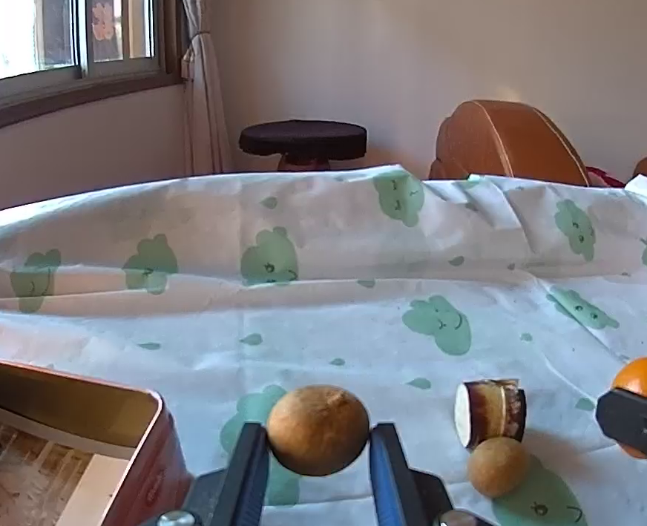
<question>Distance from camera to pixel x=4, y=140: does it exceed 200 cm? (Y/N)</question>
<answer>N</answer>
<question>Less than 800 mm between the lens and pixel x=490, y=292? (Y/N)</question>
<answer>Y</answer>
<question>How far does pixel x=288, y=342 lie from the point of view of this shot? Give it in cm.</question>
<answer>26.8</answer>
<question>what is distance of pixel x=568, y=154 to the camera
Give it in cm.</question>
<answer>118.4</answer>
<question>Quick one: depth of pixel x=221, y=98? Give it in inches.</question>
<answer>93.7</answer>
